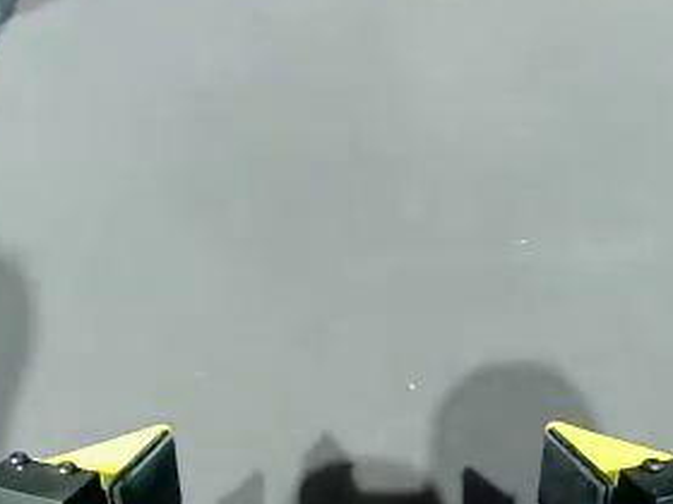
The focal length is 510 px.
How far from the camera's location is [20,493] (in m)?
0.064

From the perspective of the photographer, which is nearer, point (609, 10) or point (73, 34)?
point (609, 10)

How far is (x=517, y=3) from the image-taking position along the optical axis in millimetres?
308

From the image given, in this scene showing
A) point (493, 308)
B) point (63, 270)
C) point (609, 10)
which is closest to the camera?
point (493, 308)

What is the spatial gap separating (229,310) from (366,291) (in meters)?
0.068

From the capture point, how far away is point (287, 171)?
0.274m

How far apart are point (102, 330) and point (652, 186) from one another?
12.09 inches

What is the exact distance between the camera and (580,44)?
28.5 centimetres

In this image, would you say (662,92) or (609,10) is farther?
(609,10)

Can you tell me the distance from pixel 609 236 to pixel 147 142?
0.893 ft

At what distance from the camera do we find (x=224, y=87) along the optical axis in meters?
0.309

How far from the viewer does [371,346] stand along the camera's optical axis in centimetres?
22.6

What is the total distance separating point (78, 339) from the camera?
251 mm

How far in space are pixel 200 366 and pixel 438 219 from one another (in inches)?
5.37

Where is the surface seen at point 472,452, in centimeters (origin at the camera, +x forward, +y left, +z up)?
(20.0, -5.7, -8.5)

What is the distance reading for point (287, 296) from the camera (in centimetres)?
24.3

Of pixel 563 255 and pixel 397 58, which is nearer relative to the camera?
pixel 563 255

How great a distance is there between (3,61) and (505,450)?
0.508 meters

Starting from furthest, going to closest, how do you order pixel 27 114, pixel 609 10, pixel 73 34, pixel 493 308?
pixel 73 34, pixel 27 114, pixel 609 10, pixel 493 308

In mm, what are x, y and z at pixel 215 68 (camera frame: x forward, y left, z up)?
(319, 82, 123)

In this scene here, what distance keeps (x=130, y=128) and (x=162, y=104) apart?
2.6 cm

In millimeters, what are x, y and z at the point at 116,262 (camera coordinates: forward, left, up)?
(267, 123, -6)

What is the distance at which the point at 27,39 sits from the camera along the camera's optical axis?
391 mm
